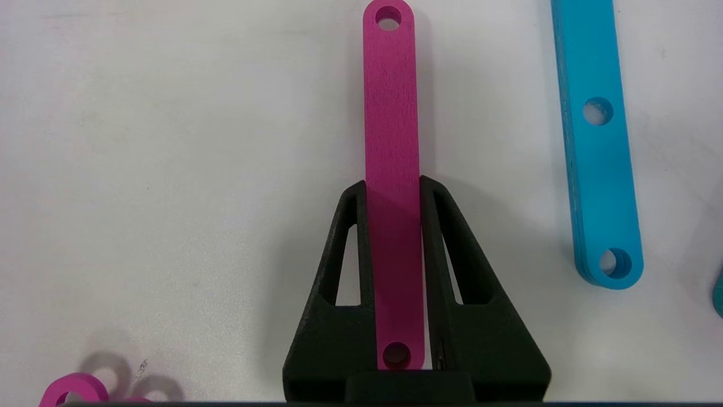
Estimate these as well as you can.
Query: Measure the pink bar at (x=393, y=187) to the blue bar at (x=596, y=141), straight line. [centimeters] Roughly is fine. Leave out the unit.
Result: 7
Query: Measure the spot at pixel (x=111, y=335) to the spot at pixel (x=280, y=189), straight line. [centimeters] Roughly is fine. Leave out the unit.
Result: 8
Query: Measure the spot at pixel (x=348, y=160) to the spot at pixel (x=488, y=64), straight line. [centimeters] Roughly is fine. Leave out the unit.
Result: 6
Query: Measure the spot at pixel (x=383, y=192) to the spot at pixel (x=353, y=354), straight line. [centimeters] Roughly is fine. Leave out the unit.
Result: 6
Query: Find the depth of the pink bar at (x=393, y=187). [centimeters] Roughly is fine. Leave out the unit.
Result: 12
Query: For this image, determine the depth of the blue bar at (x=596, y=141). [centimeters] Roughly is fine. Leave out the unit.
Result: 12
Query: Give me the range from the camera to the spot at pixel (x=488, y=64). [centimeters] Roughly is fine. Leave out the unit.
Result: 13
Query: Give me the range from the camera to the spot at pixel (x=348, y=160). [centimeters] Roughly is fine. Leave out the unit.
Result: 13
